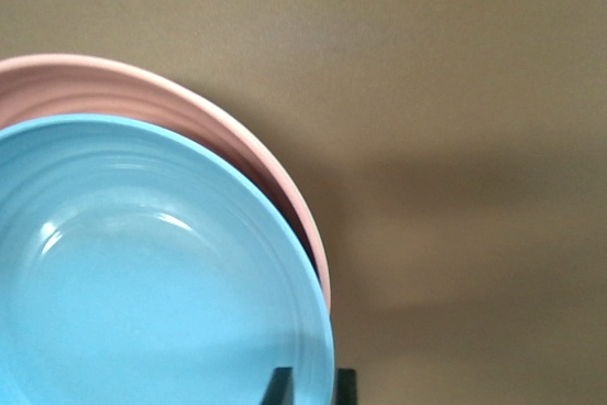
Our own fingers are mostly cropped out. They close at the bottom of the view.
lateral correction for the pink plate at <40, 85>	left
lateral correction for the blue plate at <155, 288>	left
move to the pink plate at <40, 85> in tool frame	10.1 cm to the left, then 11.7 cm up, then 0.5 cm forward
